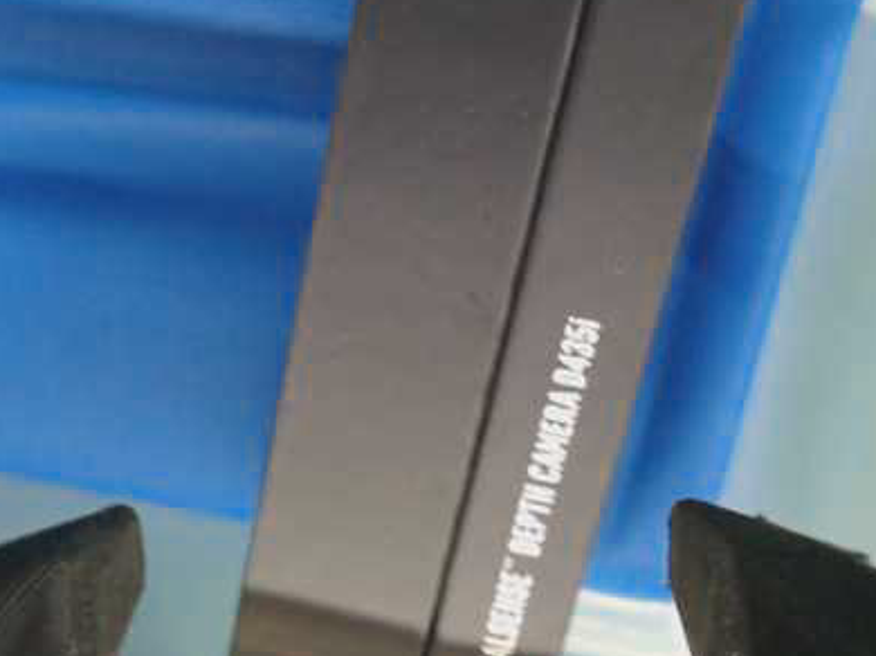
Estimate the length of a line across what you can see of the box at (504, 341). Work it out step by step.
Real size ≈ 5.1 cm
Edges: (302, 292), (641, 374)
Size in the image = √((641 - 302)² + (374 - 292)²) = 349 px
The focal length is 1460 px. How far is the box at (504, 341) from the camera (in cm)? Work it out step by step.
Distance = focal length × real size / size in the image = 1460 × 5.1 / 349 = 21.3 cm
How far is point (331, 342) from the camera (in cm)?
21.5
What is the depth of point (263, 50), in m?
0.280
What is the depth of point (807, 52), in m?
0.272
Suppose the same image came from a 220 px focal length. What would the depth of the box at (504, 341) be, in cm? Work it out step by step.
Distance = focal length × real size / size in the image = 220 × 5.1 / 349 = 3.2 cm
